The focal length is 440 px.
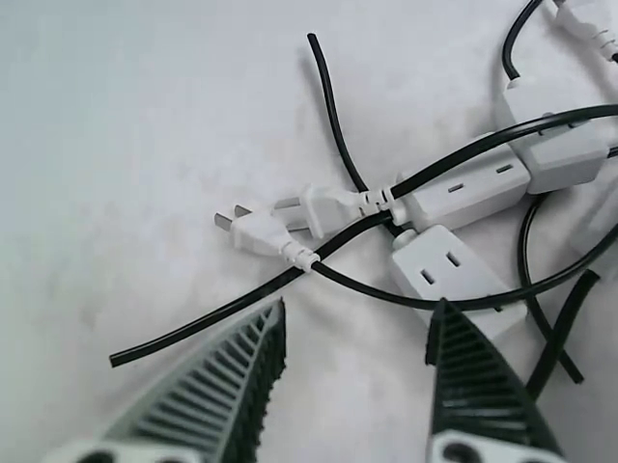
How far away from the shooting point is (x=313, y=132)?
0.199m

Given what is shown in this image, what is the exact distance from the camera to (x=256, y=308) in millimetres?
176

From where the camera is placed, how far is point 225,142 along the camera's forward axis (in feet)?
0.675

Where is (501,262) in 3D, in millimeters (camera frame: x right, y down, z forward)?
(76, 14, 167)

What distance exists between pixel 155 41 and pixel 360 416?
0.668ft

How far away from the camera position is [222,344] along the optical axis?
10.8cm

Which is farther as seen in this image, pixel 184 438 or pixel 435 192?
pixel 435 192

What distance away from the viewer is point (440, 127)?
18.4 centimetres

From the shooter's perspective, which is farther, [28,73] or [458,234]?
[28,73]

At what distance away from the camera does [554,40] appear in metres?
0.191

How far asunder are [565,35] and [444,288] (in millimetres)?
131

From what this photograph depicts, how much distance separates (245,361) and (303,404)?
0.067 metres

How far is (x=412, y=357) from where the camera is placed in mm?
159

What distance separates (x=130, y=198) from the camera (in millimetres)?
203

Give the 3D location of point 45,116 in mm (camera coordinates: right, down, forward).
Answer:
(-130, -57, 226)

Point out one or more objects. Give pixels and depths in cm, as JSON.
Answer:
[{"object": "two-slot socket", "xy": [446, 271], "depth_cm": 15.3}]

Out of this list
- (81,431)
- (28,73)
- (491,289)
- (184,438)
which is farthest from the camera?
(28,73)

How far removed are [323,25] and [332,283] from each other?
0.407 feet
